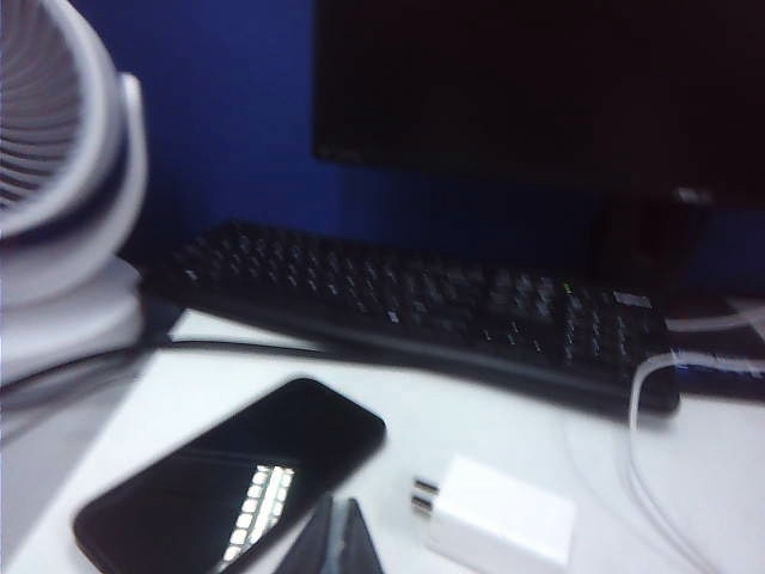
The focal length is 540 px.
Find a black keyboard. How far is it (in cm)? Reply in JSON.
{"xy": [556, 337], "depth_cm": 42.4}
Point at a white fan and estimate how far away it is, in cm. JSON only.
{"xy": [73, 138], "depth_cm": 37.6}
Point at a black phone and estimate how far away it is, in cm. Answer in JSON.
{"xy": [206, 508], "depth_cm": 27.8}
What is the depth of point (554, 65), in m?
0.397
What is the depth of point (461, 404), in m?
0.396
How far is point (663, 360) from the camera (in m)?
0.406
